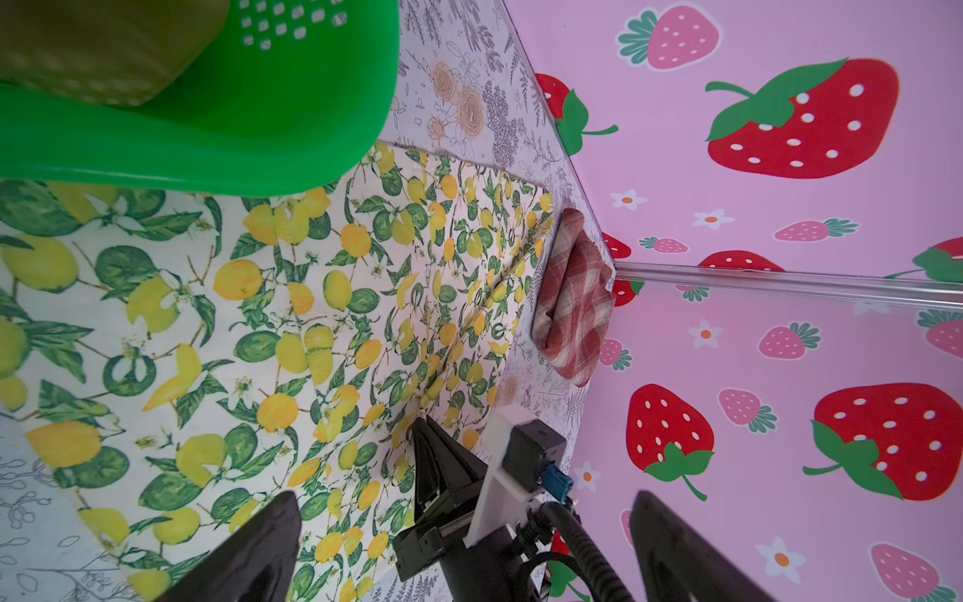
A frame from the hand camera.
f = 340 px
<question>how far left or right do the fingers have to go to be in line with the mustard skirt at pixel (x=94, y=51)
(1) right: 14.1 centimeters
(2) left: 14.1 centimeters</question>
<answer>2</answer>
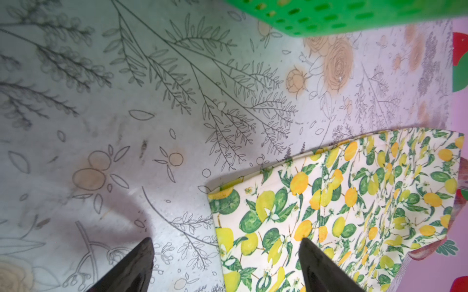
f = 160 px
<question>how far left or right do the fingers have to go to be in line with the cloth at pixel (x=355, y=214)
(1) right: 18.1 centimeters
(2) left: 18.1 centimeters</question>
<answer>1</answer>
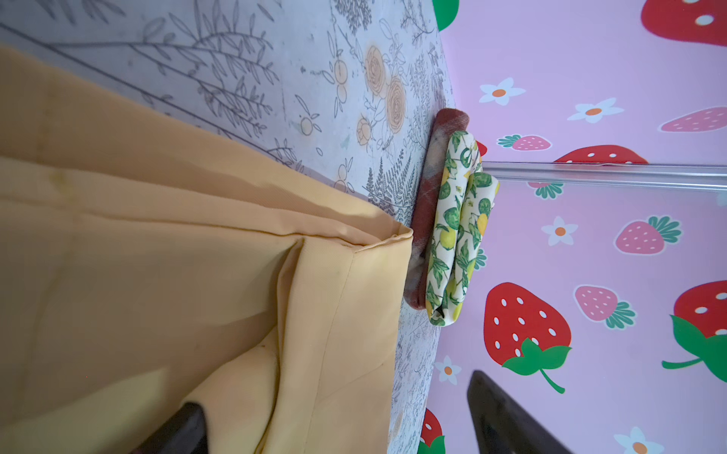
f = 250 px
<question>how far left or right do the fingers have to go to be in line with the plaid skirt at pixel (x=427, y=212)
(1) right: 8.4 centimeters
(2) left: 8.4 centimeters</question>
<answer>1</answer>
